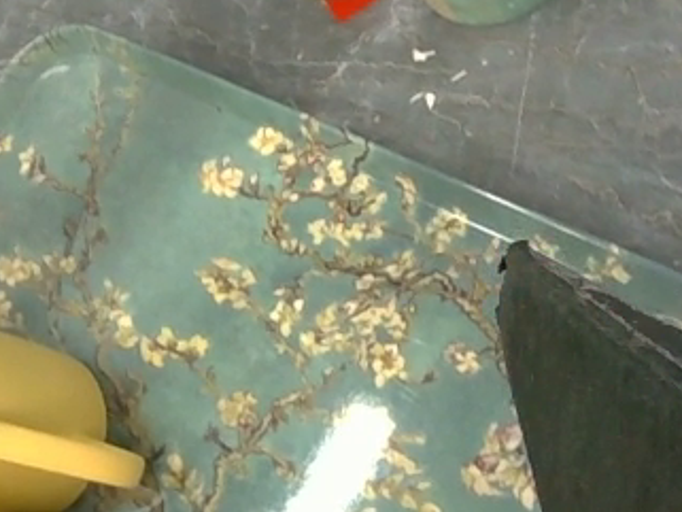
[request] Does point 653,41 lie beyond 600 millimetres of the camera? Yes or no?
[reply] No
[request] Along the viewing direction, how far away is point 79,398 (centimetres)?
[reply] 41.2 centimetres
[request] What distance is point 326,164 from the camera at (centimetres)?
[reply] 43.6 centimetres
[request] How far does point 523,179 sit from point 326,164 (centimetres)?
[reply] 9.1 centimetres
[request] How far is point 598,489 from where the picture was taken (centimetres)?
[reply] 11.6 centimetres
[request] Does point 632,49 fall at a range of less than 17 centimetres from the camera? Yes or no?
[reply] No
